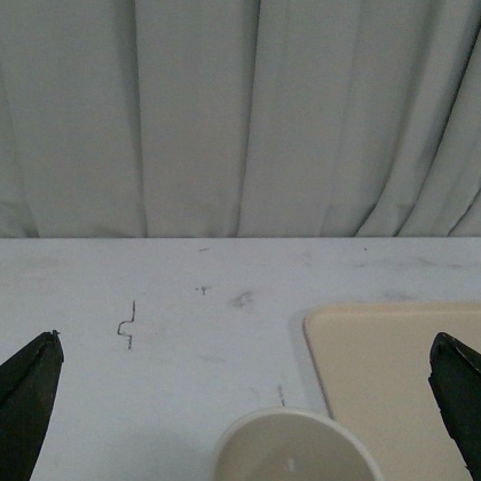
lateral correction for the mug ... right
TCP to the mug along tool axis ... 10.9 centimetres
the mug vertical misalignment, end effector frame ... down: 20.8 centimetres
